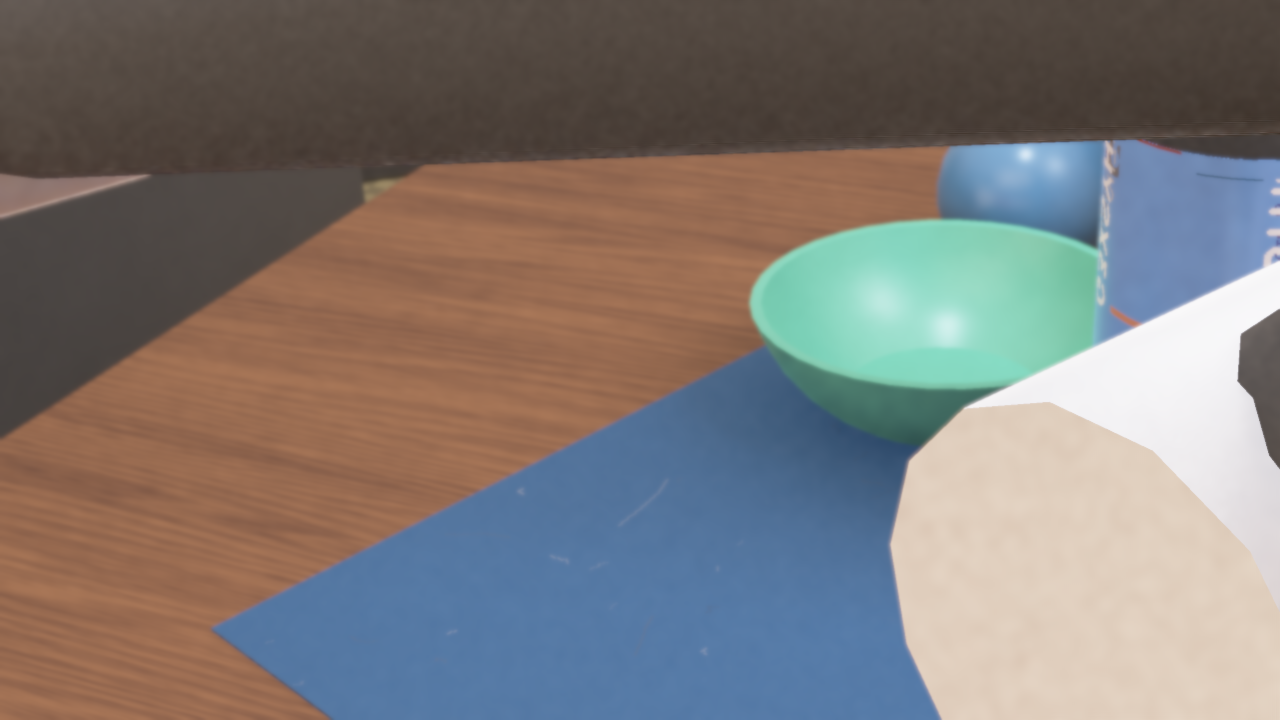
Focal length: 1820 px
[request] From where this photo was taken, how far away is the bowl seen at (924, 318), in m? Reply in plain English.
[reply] It's about 0.544 metres away.
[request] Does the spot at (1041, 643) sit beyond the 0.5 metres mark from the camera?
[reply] no
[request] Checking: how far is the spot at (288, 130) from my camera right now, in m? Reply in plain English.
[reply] 0.246 metres.
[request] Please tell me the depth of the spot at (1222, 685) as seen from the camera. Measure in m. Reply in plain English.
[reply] It's roughly 0.190 metres from the lens.
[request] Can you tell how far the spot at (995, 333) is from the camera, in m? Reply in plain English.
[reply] 0.537 metres.
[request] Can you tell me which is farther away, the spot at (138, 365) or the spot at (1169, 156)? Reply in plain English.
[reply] The spot at (138, 365), by depth.
